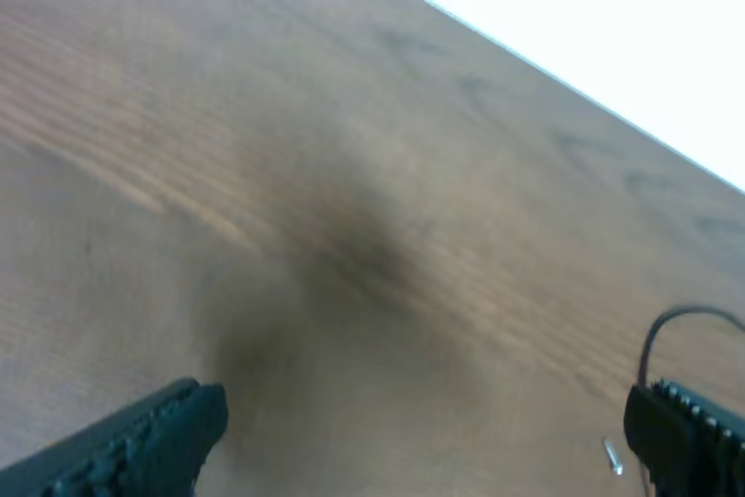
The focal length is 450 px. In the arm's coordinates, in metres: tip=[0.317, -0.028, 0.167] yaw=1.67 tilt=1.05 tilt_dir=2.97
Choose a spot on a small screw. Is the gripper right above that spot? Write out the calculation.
Small screw: at (609, 446)
Where the gripper would land: (283, 467)
Offset right in the image: about 0.224 m
Offset up in the image: about 0.023 m
Image right, in the arm's axes = (cos(yaw), sin(yaw)) = (cos(1.67), sin(1.67)) = (-0.099, 0.995)
Image up, in the arm's axes = (-sin(yaw), cos(yaw)) = (-0.995, -0.099)
Move = offset right * image right + offset up * image up = 0.224 * (-0.099, 0.995) + 0.023 * (-0.995, -0.099) = (-0.045, 0.221) m
Target = tip + move = (0.317, -0.028) + (-0.045, 0.221) = (0.272, 0.193) m
Distance to move = sqrt((-0.045)^2 + 0.221^2) = 0.226 m
Lined up (within 0.02 m)? 0.226 >= 0.02, so no
